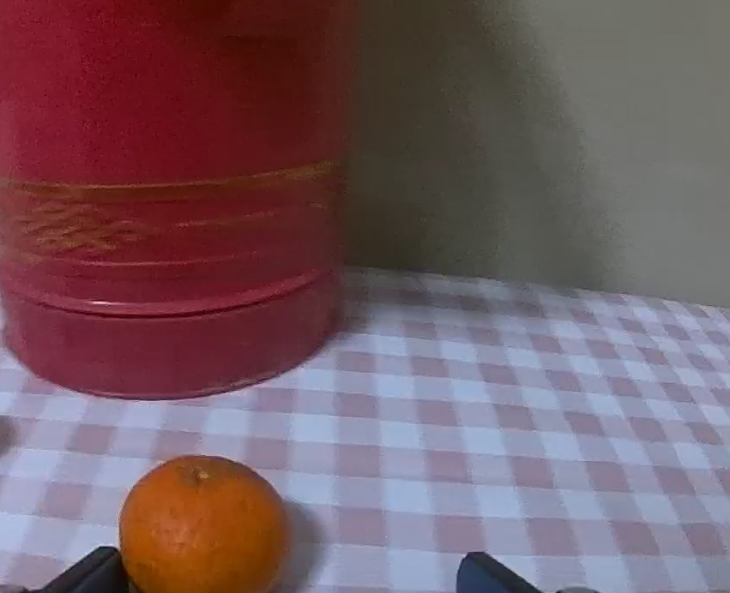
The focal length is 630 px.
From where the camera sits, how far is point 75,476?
0.177m

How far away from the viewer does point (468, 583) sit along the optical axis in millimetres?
122

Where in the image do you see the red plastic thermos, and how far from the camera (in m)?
(165, 111), 0.179 m

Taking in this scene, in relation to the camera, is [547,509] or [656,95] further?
[656,95]

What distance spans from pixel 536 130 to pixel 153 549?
0.291 m

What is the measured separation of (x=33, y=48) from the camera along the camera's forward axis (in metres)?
0.169

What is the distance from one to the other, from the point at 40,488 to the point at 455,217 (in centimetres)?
25.4

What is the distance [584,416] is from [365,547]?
114 mm

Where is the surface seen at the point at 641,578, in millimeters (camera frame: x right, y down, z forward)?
(86, 80, 166)

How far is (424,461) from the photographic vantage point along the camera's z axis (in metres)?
0.203

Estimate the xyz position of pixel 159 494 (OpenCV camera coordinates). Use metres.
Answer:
(-0.041, 0.039, 0.119)

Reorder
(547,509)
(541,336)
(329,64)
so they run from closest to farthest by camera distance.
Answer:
(547,509)
(329,64)
(541,336)

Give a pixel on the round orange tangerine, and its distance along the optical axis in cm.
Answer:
(204,536), 11.5 cm

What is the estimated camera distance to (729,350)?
0.311 meters

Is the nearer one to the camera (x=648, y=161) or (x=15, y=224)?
(x=15, y=224)

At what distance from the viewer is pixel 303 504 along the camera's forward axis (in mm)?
180

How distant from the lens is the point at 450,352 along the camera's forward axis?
0.879 feet

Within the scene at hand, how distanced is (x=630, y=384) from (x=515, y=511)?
0.354ft

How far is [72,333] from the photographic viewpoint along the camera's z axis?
0.206m
